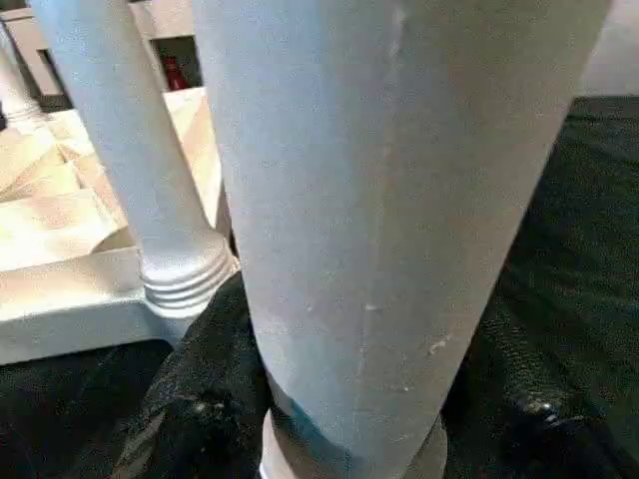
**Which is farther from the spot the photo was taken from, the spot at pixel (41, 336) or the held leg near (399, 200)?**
spot at pixel (41, 336)

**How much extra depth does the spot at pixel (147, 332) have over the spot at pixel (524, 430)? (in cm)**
16.5

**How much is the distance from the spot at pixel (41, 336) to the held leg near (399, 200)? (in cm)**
26.0

